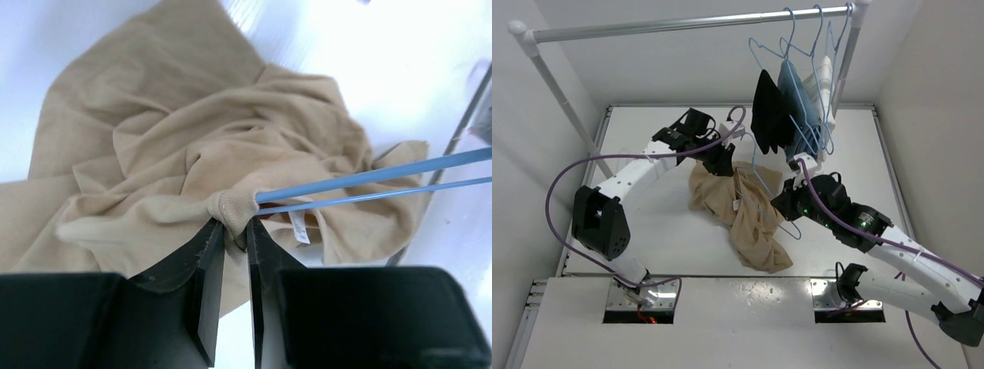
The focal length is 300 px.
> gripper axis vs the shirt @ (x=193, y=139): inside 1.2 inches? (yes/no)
no
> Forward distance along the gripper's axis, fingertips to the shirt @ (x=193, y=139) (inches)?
5.2
